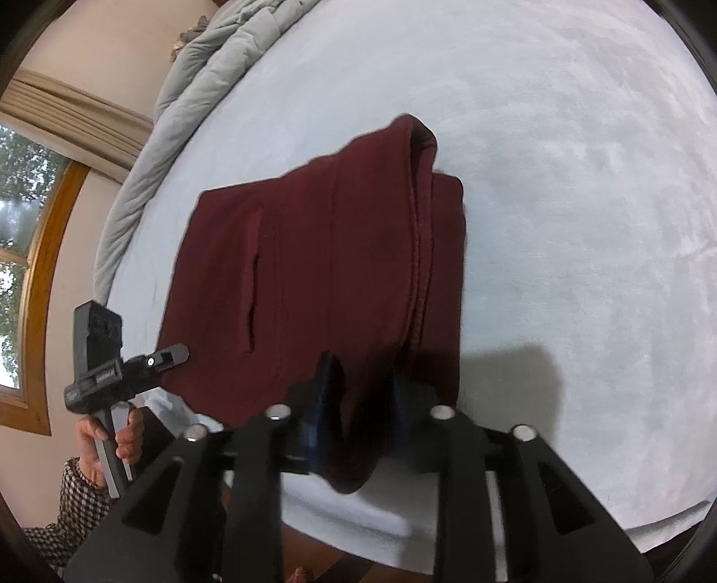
Let me know whether the surface at (394, 525) is farther from the camera than 3 inches. True or false?
=> true
Who is nearer to the camera, the surface at (369, 255) or the surface at (262, 440)? Tell me briefly.
=> the surface at (262, 440)
Which one is less deep in the scene, the surface at (322, 96) or the surface at (153, 264)? Answer in a sentence.
=> The surface at (322, 96) sits closer.
Which one's nearer, the surface at (572, 387) or the surface at (451, 66)? Tell me briefly.
=> Should be the surface at (572, 387).
Please compute the straight-line distance between the surface at (369, 255) and the surface at (451, 66). Tell me briefly.
=> Just about 9.5 inches.
